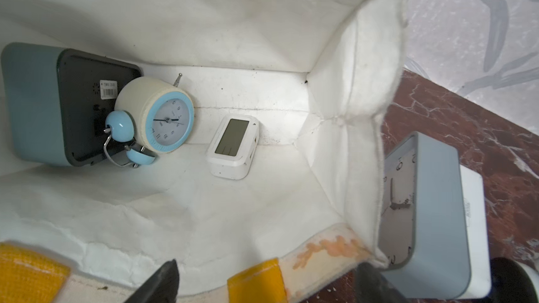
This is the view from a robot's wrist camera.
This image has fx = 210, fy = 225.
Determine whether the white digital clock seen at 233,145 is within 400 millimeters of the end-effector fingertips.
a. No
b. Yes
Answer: b
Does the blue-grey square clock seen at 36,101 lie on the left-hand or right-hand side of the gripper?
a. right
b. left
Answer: b
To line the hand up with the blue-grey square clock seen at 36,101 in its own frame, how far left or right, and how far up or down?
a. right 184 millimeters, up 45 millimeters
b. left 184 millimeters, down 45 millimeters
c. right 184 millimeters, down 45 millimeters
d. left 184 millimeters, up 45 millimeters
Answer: d
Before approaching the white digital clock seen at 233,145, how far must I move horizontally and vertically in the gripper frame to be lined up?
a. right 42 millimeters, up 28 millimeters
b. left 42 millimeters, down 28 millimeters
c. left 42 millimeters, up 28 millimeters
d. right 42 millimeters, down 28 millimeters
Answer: b
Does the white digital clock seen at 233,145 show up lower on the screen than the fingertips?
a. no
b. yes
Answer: a
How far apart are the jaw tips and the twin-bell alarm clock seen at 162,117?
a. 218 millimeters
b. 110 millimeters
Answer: a
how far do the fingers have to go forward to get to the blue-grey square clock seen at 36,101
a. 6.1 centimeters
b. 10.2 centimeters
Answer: b
